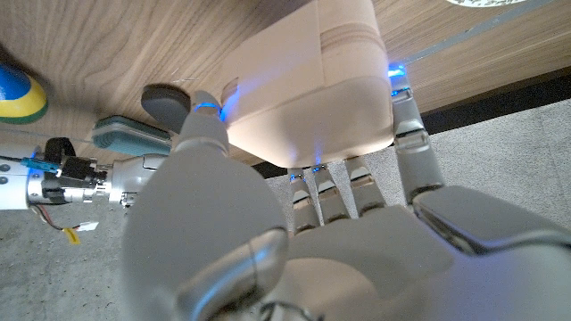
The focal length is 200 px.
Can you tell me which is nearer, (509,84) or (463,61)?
(463,61)

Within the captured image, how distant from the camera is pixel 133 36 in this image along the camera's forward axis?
20.7 cm

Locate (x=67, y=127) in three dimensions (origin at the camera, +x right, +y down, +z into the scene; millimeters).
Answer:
(-425, -77, 384)

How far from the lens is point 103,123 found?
0.35 meters

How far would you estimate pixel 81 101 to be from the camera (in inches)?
12.14

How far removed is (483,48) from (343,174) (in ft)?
1.10

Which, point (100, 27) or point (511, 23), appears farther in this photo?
point (511, 23)

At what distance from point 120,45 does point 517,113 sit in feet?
1.97

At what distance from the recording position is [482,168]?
14.61 inches

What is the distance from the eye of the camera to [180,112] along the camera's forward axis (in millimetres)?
307

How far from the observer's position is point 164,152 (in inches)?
16.97

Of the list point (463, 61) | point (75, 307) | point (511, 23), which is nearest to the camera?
point (511, 23)

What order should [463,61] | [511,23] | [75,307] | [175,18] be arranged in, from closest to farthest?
[175,18] → [511,23] → [463,61] → [75,307]

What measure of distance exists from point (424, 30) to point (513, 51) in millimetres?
167

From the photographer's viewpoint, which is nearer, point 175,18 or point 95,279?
point 175,18

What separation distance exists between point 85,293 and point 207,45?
30.03 inches

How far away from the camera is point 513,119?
0.35m

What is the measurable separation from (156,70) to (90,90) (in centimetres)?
11.6

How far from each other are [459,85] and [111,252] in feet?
3.25

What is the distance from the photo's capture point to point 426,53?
0.27 meters

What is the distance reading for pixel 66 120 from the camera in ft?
1.18

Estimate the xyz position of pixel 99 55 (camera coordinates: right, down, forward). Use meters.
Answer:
(-0.215, -0.121, 0.227)

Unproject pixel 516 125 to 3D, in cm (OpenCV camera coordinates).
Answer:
(40.2, -7.3, 34.6)
